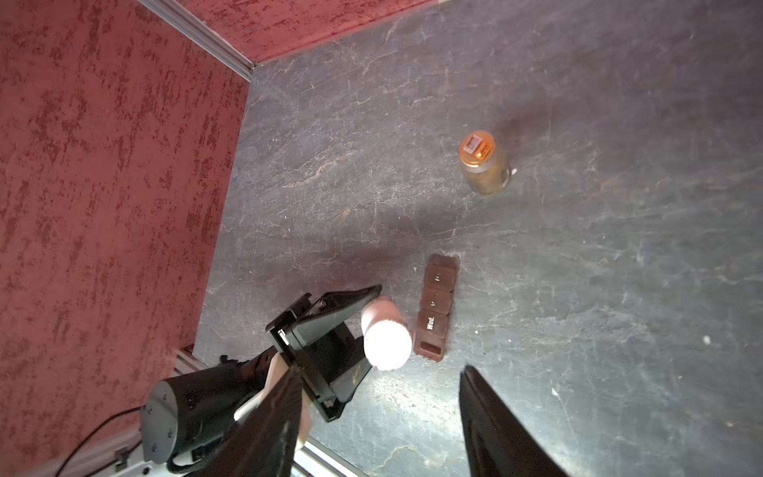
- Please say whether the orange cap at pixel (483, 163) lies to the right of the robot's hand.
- yes
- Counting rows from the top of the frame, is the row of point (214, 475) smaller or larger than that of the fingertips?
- larger
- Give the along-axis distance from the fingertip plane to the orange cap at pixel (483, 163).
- approximately 22.0 centimetres
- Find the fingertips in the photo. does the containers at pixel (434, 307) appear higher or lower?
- higher
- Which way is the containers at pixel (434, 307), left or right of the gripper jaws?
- right
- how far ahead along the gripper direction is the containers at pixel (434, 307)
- approximately 21.2 centimetres
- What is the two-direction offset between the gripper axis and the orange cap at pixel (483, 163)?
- 11.5 centimetres to the right / 2.1 centimetres up
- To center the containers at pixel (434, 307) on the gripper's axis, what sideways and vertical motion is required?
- 7.9 centimetres to the right / 15.5 centimetres down
